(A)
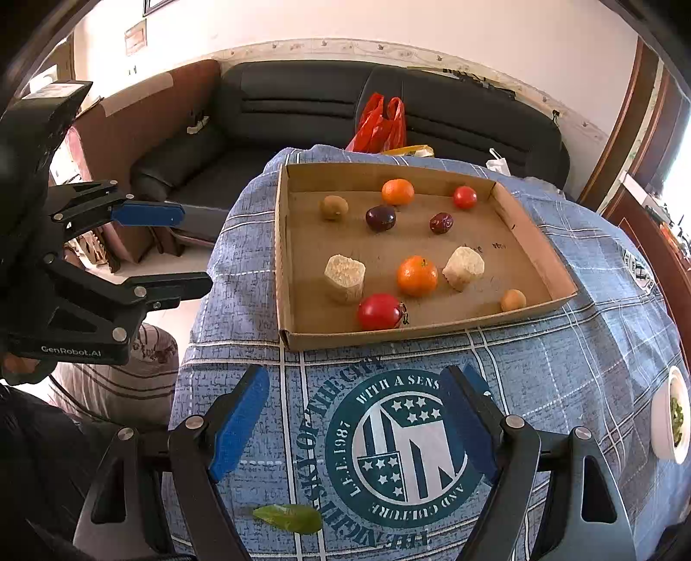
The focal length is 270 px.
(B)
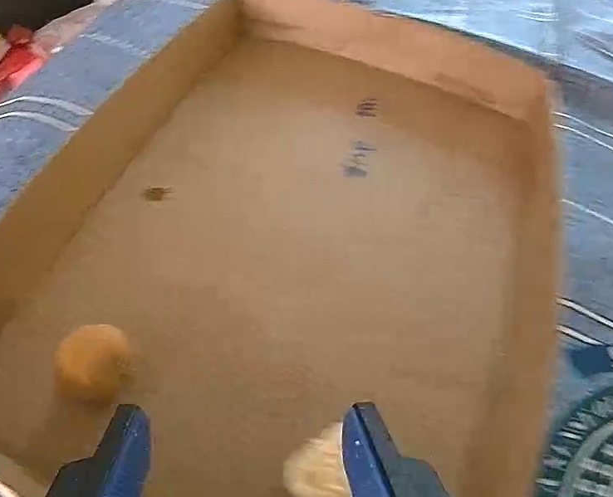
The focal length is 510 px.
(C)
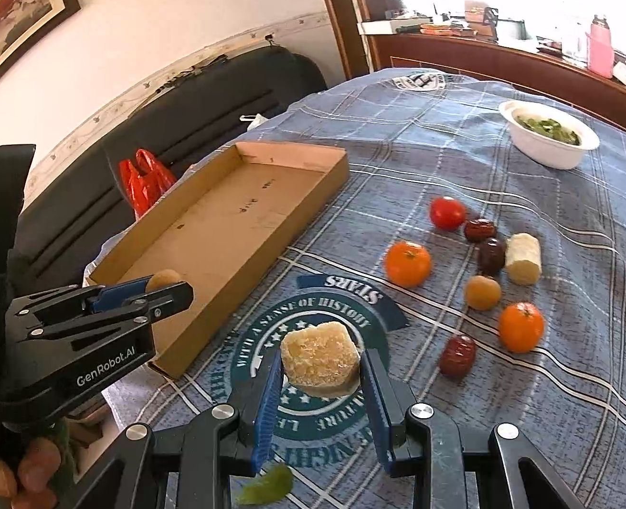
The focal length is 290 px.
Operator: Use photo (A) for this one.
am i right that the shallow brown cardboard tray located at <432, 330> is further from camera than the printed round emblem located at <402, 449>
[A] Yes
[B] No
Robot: A
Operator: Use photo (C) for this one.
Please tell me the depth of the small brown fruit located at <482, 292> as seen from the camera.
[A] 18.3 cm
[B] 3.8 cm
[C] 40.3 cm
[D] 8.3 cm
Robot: A
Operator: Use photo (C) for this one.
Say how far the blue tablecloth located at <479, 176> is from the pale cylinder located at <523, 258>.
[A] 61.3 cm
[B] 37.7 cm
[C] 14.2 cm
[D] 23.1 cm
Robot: C
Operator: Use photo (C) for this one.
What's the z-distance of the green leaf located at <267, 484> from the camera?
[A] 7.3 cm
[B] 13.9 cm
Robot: B
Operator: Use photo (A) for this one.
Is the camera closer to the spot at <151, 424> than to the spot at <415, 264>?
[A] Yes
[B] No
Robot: B
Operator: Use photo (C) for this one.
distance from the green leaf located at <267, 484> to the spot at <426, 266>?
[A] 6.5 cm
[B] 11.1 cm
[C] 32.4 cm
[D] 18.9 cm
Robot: D
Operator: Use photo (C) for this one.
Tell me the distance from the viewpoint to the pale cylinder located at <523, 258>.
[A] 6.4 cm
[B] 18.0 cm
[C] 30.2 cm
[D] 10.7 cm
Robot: B
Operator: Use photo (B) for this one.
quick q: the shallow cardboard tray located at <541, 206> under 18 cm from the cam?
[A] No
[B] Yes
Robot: A
